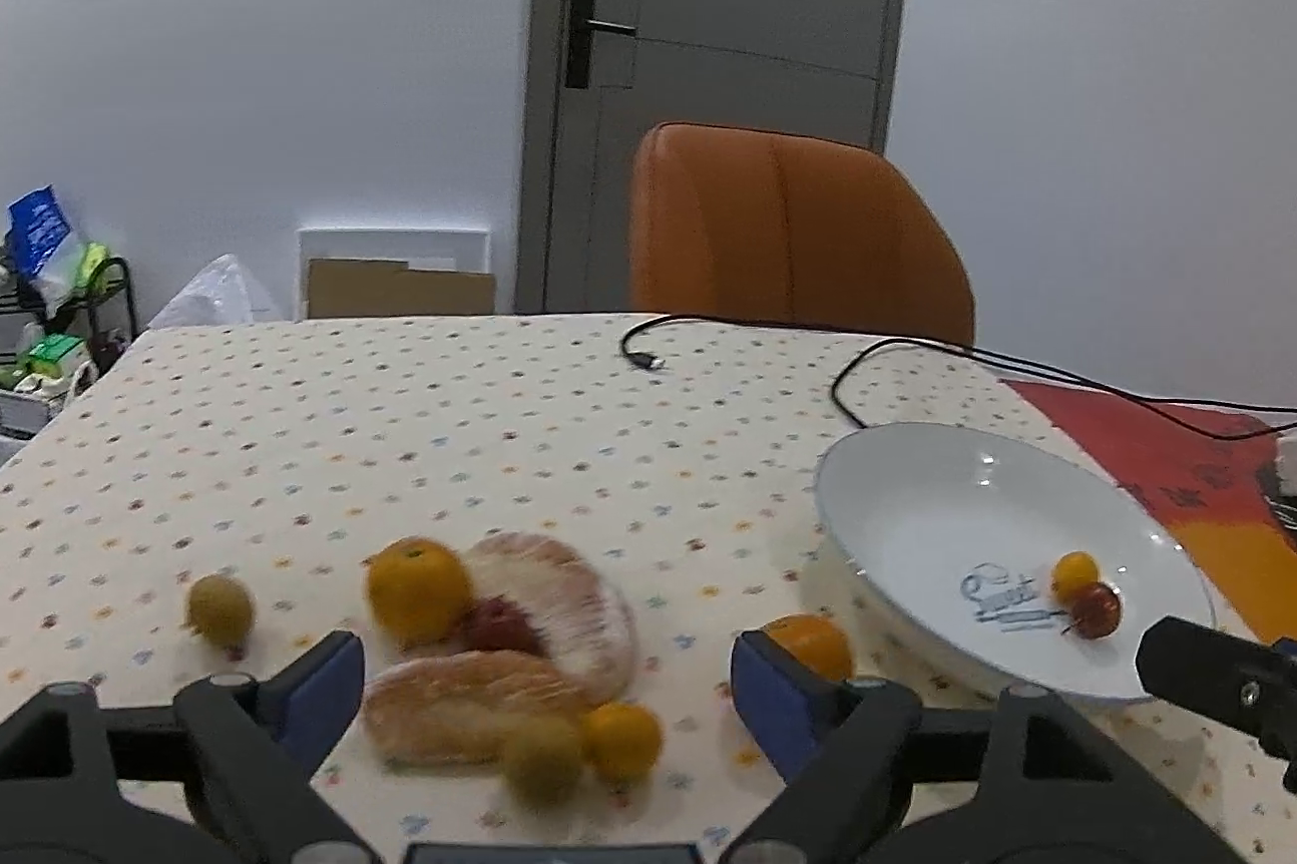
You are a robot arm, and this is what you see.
> Does a band rising from the image's bottom edge touch the green-brown fruit at (x=217, y=604) before it touches the small yellow fruit at (x=622, y=736)?
no
> Suppose the image is cut in two down the middle and only the right piece is saved. Is the part of the plate at (x=957, y=523) in the saved piece?
yes
> Which edge of the photo, right or left, is the green-brown fruit at (x=217, y=604) farther from?
right
> To crop away whatever lies beyond the small yellow fruit at (x=622, y=736), on the side opposite the green-brown fruit at (x=217, y=604), which edge of the image would you trim, left or right?
right
> Which side of the small yellow fruit at (x=622, y=736), right or left as the camera sees it, would you poke so that it slides closer to the orange at (x=417, y=586)?
right
